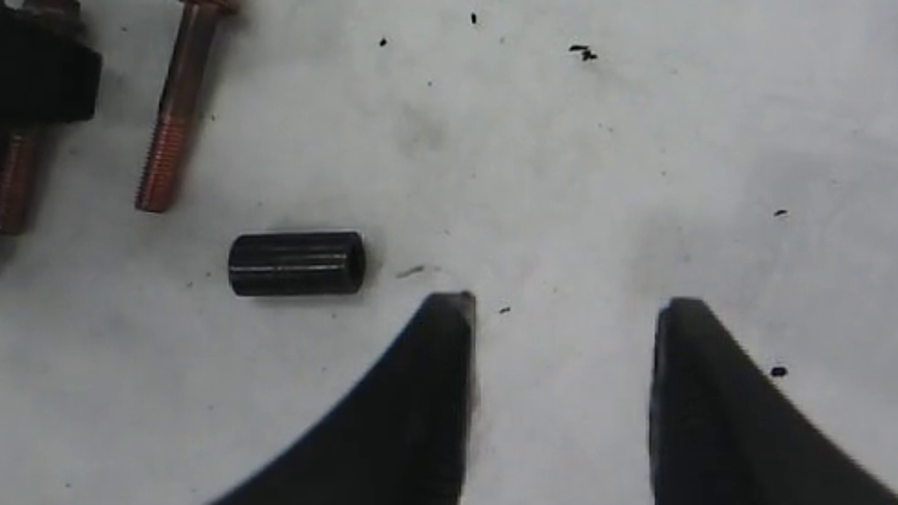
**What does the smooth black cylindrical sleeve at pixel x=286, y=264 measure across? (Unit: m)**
Around 0.018 m.

